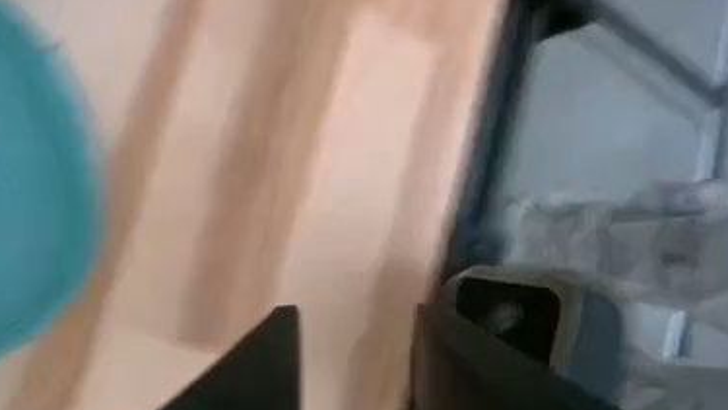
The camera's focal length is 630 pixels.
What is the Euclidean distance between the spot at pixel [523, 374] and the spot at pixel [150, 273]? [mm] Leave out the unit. 112
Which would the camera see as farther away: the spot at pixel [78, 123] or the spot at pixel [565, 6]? spot at pixel [565, 6]
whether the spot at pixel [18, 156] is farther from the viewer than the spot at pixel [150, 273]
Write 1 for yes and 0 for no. 0
